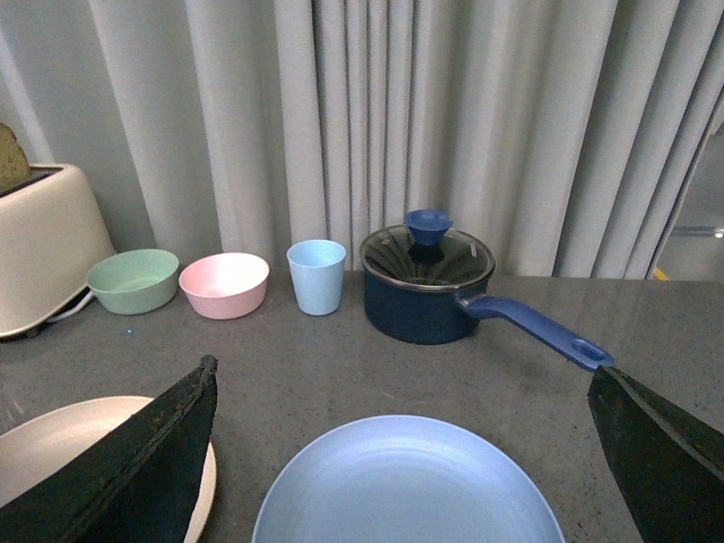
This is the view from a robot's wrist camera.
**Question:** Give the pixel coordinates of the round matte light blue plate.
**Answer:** <406, 481>

